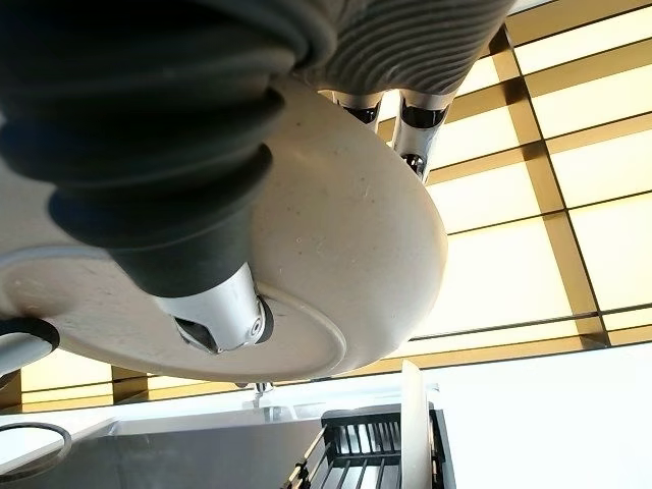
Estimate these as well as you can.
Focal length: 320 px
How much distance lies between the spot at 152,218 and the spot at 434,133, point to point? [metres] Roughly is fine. 0.12 m
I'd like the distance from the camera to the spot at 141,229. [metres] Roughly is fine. 0.06 m
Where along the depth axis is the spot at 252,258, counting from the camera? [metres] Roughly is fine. 0.11 m
